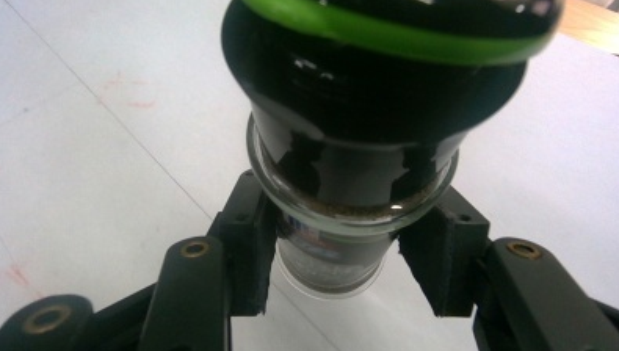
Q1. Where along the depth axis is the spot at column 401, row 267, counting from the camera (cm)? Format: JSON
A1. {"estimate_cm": 18.0}

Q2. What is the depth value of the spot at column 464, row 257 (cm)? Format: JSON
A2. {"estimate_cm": 7.0}

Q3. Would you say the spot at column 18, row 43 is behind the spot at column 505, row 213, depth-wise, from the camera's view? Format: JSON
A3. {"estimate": true}

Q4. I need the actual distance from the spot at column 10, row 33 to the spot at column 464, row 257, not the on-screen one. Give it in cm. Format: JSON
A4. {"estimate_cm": 39.4}

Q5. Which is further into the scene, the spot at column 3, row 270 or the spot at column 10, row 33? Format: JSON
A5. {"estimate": "spot at column 10, row 33"}

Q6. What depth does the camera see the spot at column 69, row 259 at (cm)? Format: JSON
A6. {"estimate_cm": 18.5}

